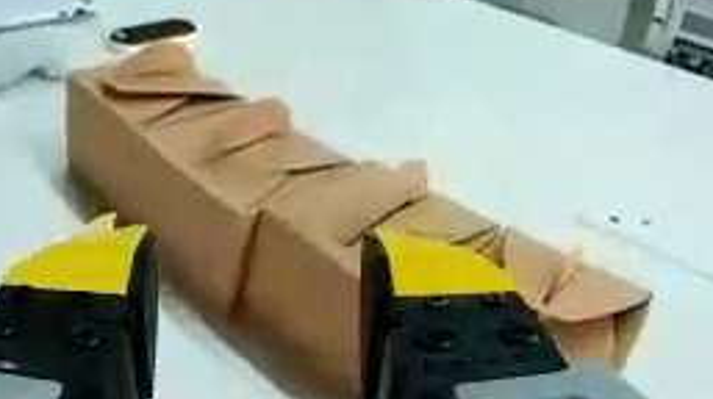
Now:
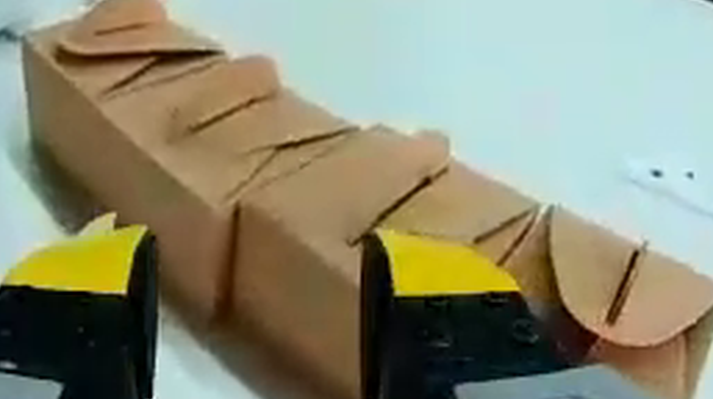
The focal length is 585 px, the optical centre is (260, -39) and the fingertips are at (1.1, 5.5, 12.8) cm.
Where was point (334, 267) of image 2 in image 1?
[341, 266]
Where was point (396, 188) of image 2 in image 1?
[385, 206]
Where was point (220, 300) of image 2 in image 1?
[235, 297]
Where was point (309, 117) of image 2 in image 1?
[314, 151]
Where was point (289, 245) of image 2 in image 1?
[304, 246]
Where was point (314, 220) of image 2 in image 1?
[322, 225]
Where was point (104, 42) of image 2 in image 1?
[144, 83]
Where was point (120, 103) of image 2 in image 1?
[161, 133]
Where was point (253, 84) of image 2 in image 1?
[269, 122]
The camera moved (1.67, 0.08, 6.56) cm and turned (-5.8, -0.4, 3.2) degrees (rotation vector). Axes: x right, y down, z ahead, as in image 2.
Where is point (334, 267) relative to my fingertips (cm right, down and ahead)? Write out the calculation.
Match in image 1: (341, 266)
Lens distortion: significant, but it mostly cancels in the depth
With the camera's turn undone = (341, 266) rotated by (5.8, 0.4, -3.2) degrees = (356, 190)
Parallax in y = 190 - 267 = -77 px
Pixels from centre = 190 - (-39) = 229 px
Depth = (focal length * move down - pixels from centre * move ahead) / parallax = (585 * 0.08 - 229 * 6.56) / (-77) = (46.8 - 1502.24) / (-77) = -1455.44 / (-77) = 18.9 cm
Right of the camera ~ 2.7 cm
Down from the camera ~ 11.1 cm
Offset = (right, down, depth) - fingertips = (2.7, 11.1, 18.9) - (1.1, 5.5, 12.8) = (1.6, 5.6, 6.1) cm
Is that point where the fingertips would close? no
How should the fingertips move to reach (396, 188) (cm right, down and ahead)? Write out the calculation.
Match in image 1: (385, 206)
Lens distortion: too large to triangulate
Depth by eye ~ 22.1 cm
Right of the camera ~ 5.6 cm
Down from the camera ~ 9.3 cm
Offset = (right, down, depth) - fingertips = (5.6, 9.3, 22.1) - (1.1, 5.5, 12.8) = (4.5, 3.8, 9.3) cm
Is that point where the fingertips would close? no
